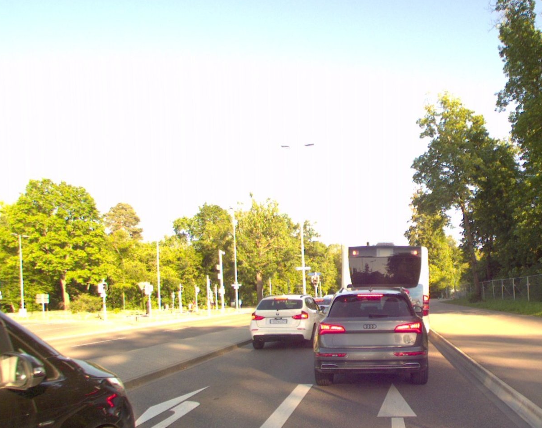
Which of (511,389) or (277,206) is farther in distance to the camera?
(277,206)

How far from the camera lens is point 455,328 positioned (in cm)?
1418

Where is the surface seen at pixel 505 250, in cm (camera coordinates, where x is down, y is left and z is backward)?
(284, -2040, -3465)

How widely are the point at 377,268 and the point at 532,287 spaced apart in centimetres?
2354

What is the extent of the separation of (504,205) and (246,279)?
5403 centimetres

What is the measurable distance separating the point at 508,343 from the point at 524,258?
28.3 metres

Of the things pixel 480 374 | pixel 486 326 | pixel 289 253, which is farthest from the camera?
pixel 289 253

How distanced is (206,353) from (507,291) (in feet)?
111

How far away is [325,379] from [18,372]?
203 inches

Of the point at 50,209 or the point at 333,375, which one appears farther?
the point at 50,209

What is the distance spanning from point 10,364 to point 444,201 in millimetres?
37030

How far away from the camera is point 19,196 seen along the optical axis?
77116 millimetres

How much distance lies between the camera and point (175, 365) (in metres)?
9.45

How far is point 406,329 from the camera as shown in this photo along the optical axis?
20.7 ft

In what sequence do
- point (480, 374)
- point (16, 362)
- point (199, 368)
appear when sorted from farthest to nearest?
1. point (199, 368)
2. point (480, 374)
3. point (16, 362)

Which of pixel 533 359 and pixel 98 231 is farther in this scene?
pixel 98 231

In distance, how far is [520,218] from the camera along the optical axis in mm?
32099

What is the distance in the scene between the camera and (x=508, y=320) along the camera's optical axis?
49.6ft

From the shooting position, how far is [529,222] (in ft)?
86.2

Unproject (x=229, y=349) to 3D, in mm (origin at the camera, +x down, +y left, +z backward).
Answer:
(3767, 1107, -12470)

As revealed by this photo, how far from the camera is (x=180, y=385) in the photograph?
7662 mm

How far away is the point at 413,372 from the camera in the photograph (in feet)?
21.0

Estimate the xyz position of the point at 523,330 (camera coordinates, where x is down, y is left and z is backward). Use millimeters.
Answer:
(3359, -7578, -11502)
